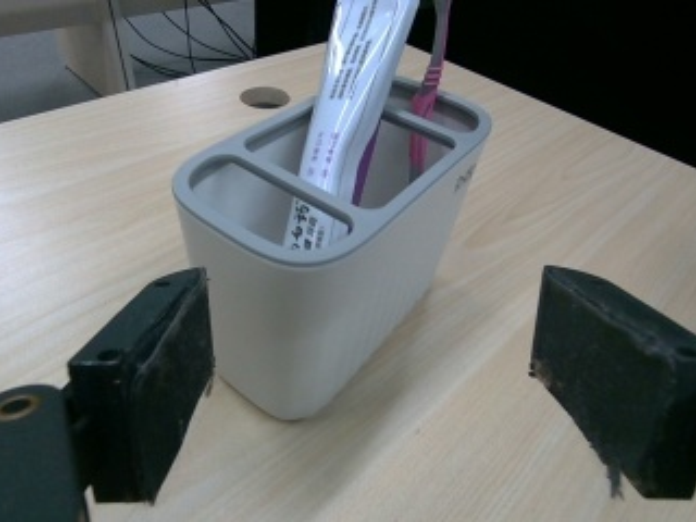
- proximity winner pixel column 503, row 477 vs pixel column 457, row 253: pixel column 503, row 477
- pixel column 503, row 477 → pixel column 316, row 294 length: 5.3 in
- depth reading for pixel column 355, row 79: 8.1 in
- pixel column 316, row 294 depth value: 6.3 in
